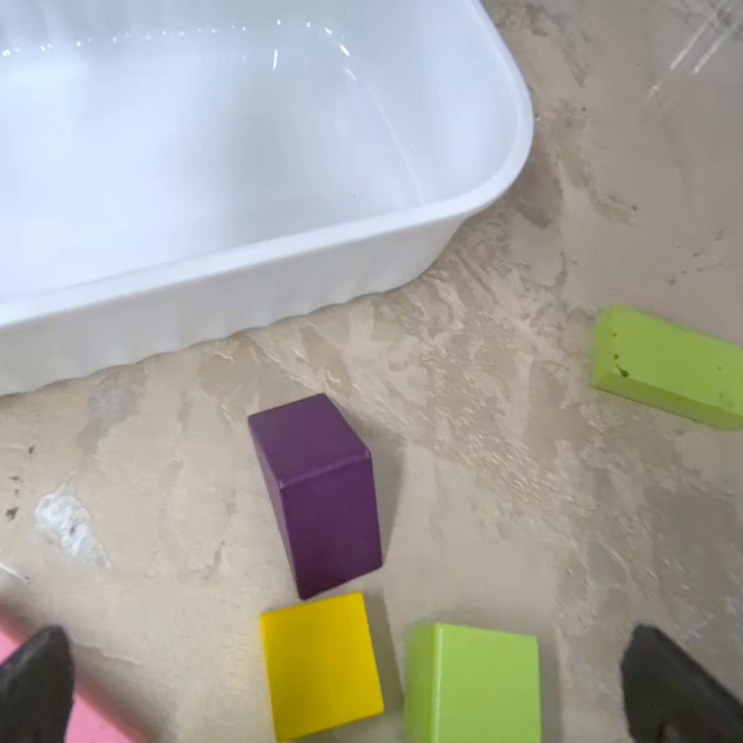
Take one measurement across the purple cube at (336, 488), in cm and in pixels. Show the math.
Actual span ≈ 3.0 cm
Opposite edges: (274, 507), (372, 478)
Span in the image = √((372 - 274)² + (507 - 478)²) = 102 px
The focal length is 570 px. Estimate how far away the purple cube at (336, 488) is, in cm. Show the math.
Distance = focal length × actual span / span in the image = 570 × 3.0 / 102 = 16.8 cm
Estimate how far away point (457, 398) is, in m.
0.217
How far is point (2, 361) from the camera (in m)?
0.156
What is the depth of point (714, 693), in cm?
7.8
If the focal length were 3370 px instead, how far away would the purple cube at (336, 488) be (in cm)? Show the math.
Distance = focal length × actual span / span in the image = 3370 × 3.0 / 102 = 99.1 cm
